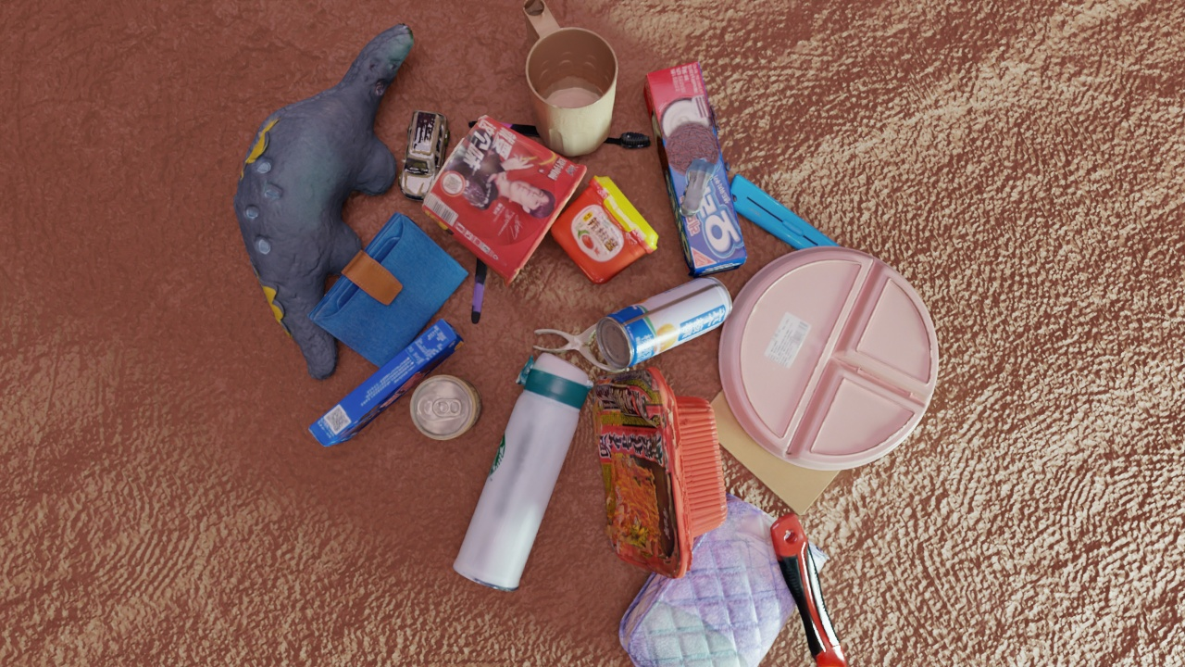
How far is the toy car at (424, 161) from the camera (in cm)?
85.5
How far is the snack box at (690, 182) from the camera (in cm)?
85.8
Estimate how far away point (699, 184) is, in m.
0.81
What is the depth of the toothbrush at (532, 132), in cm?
87.3
